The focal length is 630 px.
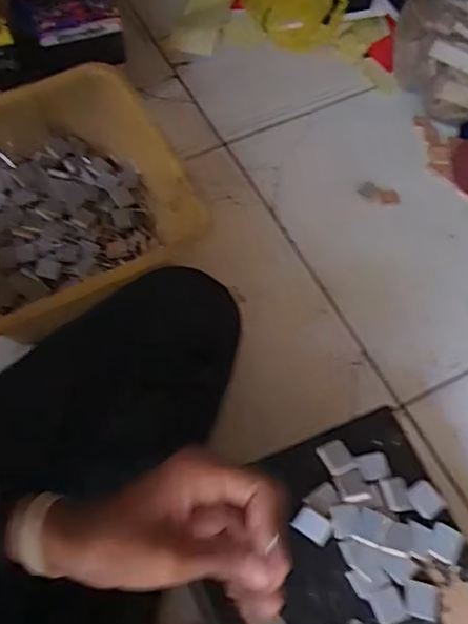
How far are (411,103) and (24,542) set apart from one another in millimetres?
746

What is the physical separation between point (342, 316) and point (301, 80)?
1.125 ft

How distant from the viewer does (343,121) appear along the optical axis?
0.845 m

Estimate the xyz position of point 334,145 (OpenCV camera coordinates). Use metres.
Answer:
(0.130, -0.215, 0.828)

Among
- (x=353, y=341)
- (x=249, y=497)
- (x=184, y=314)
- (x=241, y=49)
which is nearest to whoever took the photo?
(x=249, y=497)

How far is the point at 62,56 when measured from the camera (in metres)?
0.739

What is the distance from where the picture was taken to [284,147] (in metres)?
0.818

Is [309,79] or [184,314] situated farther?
[309,79]

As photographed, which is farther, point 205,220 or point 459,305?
point 459,305

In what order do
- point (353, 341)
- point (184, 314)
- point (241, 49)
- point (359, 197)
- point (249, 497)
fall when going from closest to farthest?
point (249, 497) → point (184, 314) → point (353, 341) → point (359, 197) → point (241, 49)

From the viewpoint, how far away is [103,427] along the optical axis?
542 millimetres

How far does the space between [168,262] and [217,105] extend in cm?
34.0

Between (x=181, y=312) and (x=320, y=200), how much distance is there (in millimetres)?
304

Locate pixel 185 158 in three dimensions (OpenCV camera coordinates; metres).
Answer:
(-0.061, -0.191, 0.783)

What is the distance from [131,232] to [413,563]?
1.446 ft

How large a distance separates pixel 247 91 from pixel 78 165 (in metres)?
0.265

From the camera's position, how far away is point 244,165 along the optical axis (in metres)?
0.810

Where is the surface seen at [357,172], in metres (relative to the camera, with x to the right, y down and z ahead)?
(0.155, -0.177, 0.812)

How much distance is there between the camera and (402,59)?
861mm

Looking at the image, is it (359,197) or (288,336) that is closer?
(288,336)

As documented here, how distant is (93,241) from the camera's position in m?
0.695

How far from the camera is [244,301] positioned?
0.728 m

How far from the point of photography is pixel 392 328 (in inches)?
28.44
